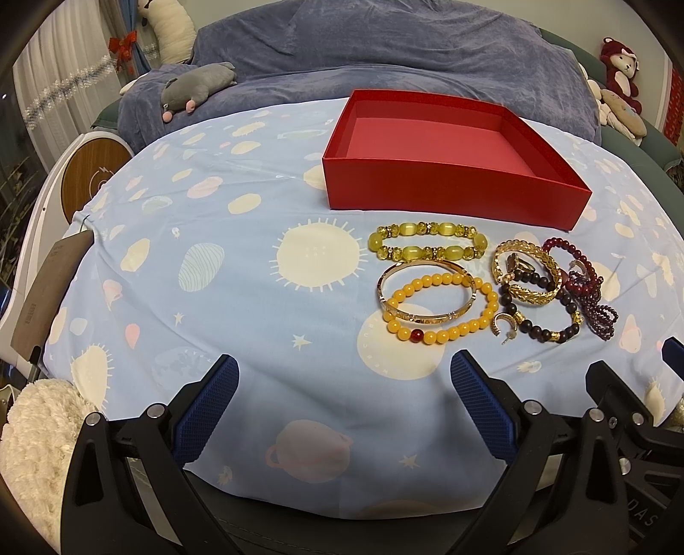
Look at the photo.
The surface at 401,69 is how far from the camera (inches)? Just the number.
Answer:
32.6
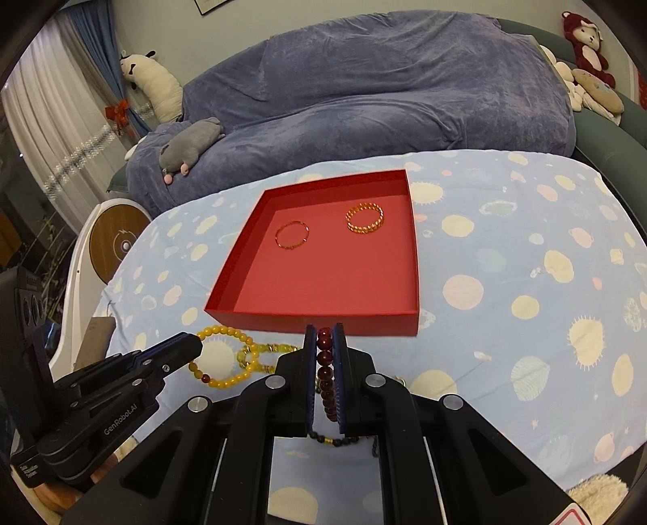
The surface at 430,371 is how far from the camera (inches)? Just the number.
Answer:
8.2
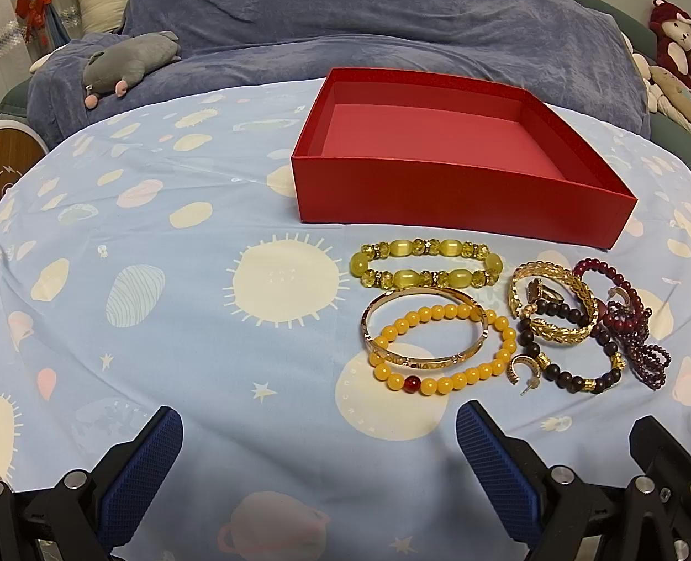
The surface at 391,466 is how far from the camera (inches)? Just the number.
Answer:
4.7
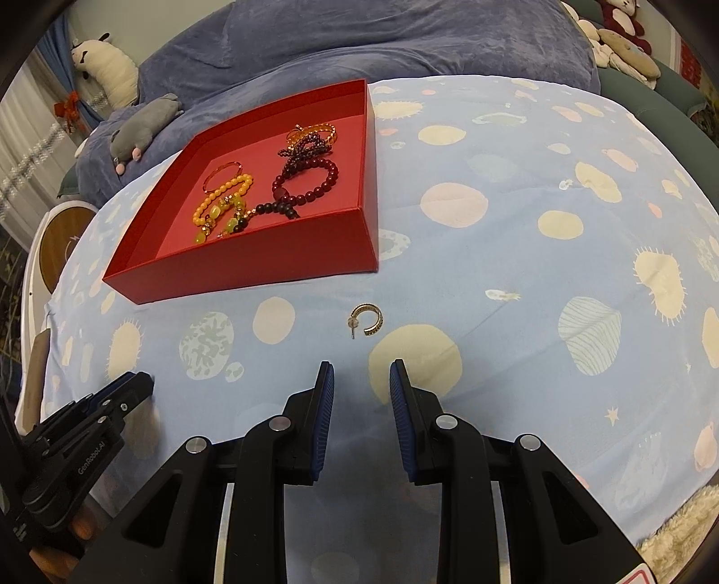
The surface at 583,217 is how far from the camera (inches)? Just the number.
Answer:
5.9
